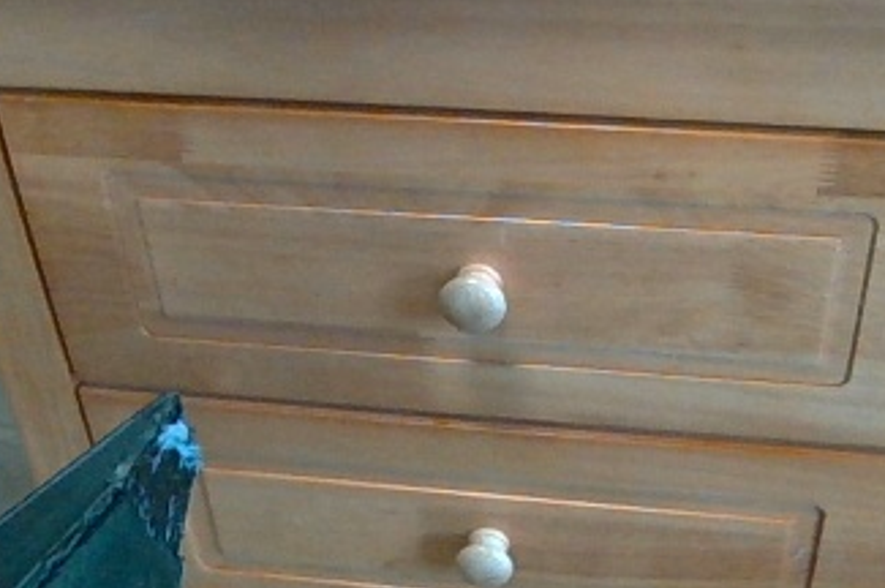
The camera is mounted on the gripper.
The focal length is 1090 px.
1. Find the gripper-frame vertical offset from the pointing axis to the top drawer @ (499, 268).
Down by 17.2 centimetres.
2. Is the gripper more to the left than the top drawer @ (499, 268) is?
No.
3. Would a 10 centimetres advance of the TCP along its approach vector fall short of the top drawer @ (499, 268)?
Yes.
